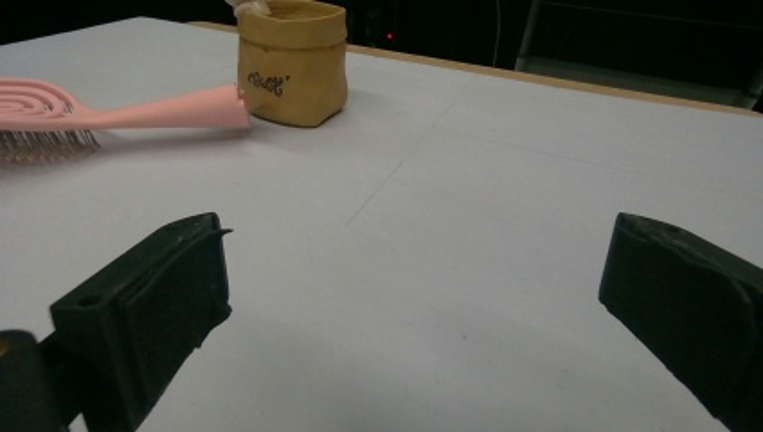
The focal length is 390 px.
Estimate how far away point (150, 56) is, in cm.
42.7
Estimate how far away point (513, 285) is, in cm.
17.7
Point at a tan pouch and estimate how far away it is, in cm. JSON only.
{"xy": [294, 62], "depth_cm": 26.6}
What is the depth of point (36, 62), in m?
0.395
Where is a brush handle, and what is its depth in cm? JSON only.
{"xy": [170, 110], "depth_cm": 25.5}
